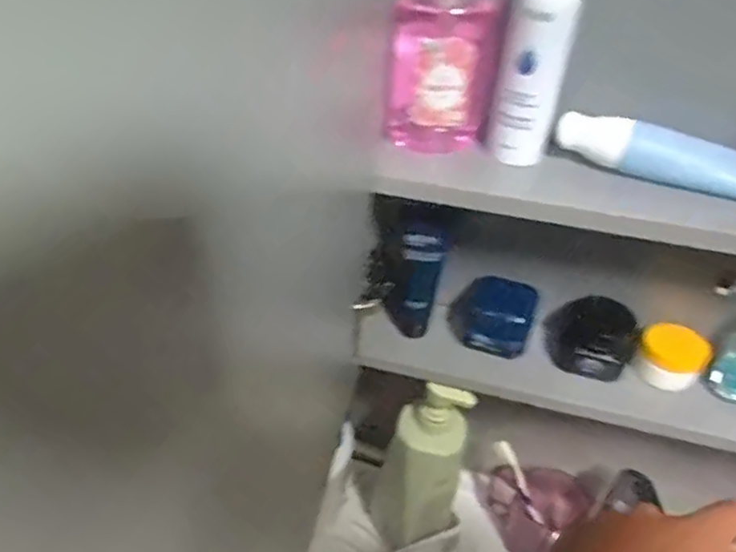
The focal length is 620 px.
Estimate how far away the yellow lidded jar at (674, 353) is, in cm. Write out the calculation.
Edge pixels: (636, 356), (712, 356)
Real span ≈ 7.0 cm
Span in the image = 712 - 636 = 76 px
Distance from the camera = focal length × real span / span in the image = 620 × 7.0 / 76 = 57.1 cm
